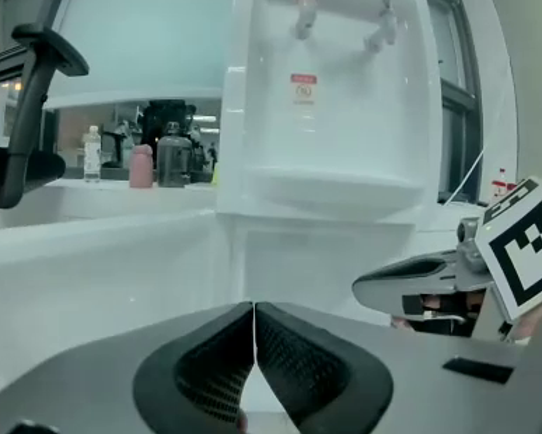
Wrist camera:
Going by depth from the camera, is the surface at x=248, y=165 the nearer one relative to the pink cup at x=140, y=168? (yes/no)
Yes.

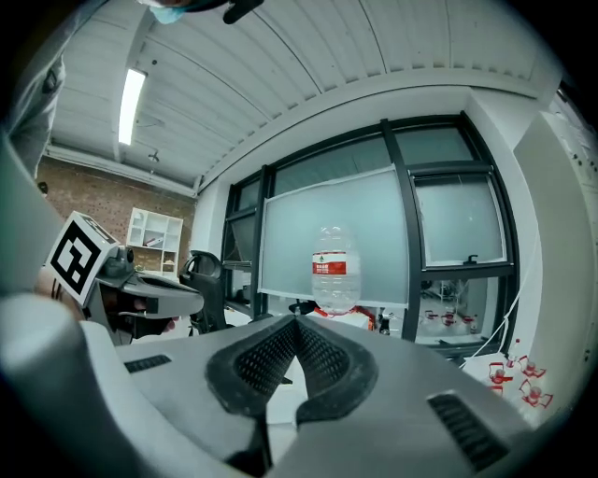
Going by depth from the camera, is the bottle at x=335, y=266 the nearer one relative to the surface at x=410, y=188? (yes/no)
Yes.

